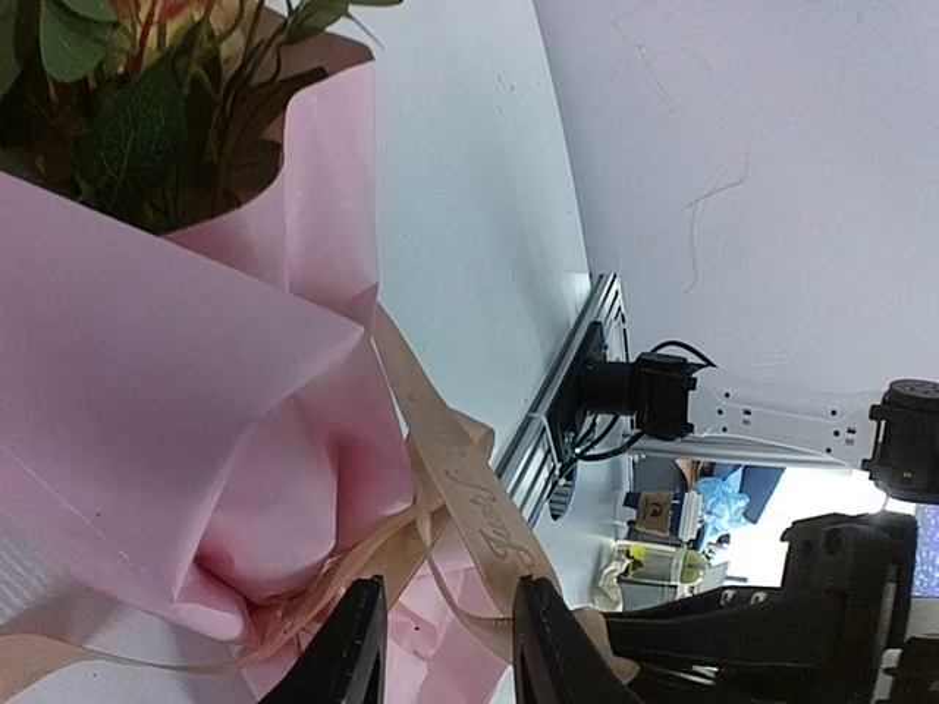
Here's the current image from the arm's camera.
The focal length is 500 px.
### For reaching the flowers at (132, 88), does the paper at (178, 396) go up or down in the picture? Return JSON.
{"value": "up"}

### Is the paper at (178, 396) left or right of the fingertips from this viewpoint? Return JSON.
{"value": "left"}

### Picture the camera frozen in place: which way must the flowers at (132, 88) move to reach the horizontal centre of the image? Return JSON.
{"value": "right"}

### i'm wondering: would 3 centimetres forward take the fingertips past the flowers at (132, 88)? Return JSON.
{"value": false}

